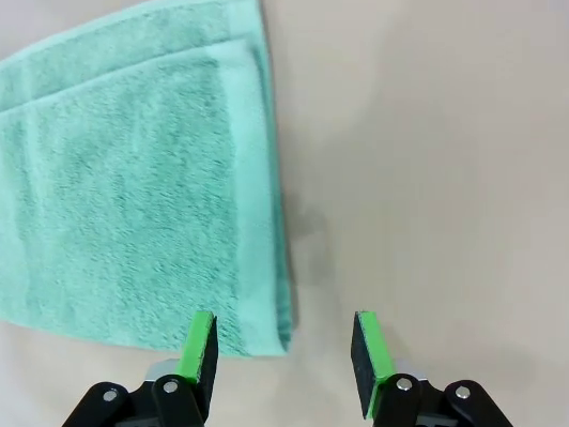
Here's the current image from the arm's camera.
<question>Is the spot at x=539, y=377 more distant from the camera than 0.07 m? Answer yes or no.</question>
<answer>yes</answer>
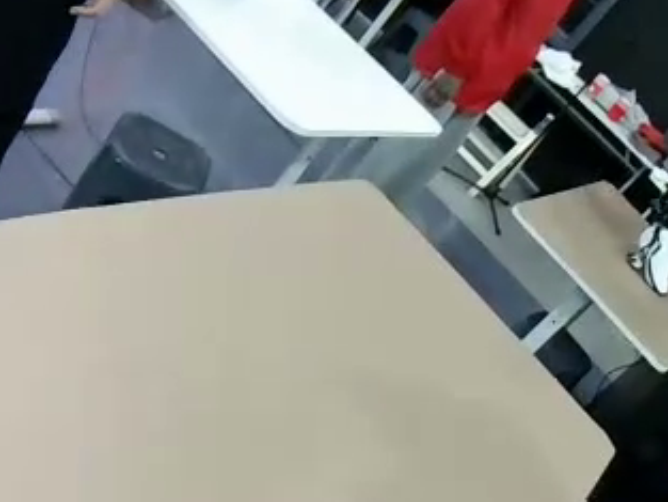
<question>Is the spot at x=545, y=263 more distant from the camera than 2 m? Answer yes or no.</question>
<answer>yes</answer>
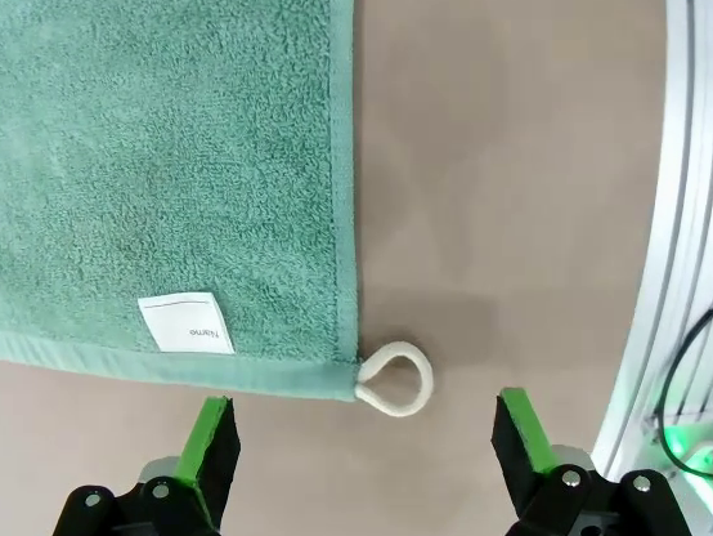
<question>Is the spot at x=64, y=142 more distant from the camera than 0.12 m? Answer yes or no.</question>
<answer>yes</answer>
